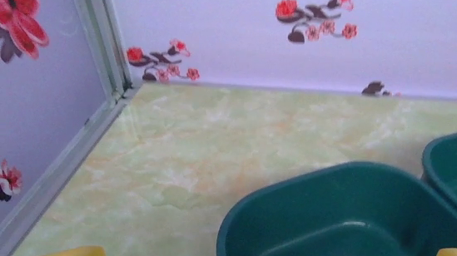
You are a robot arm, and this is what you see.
Compute the lateral displacement of the dark teal plastic tray at x=327, y=252 from the center of the fingertips.
a) left 0.05 m
b) right 0.05 m
b)
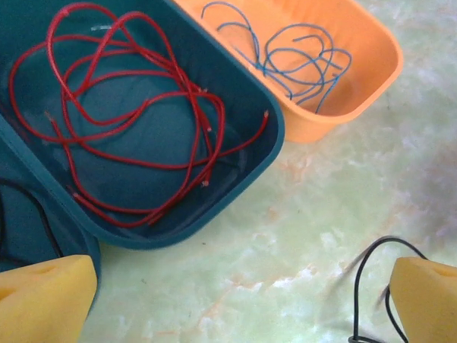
Compute the lateral displacement of the orange plastic tray at x=273, y=4 from the center of the fingertips.
a) right 0.04 m
b) left 0.04 m
a)
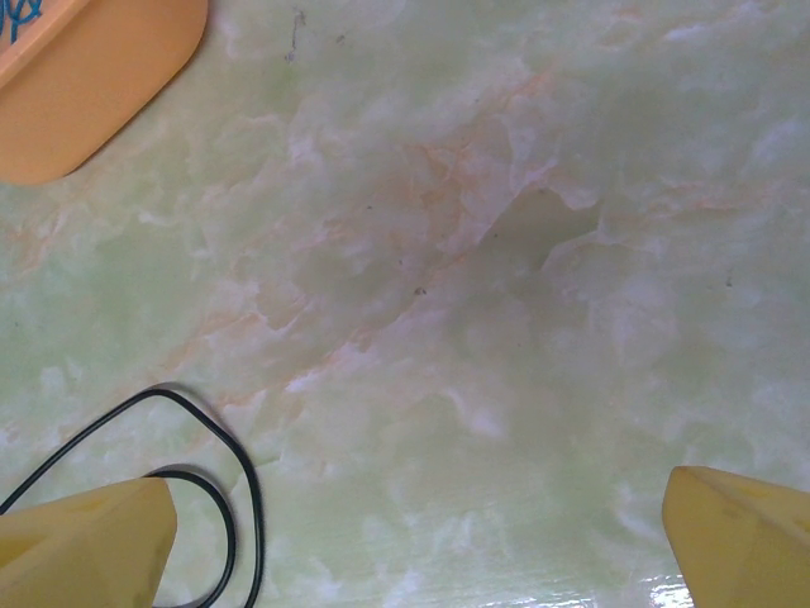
Compute the lateral displacement of the orange plastic tub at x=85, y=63 from the center of the fingertips.
a) left 0.13 m
b) right 0.13 m
a)
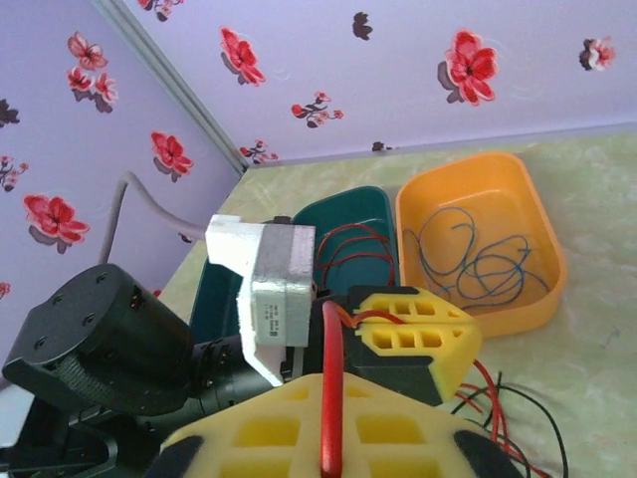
Compute the lateral displacement of the orange plastic tub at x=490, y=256 from the center of the fingertips.
a) left 0.21 m
b) right 0.21 m
b)
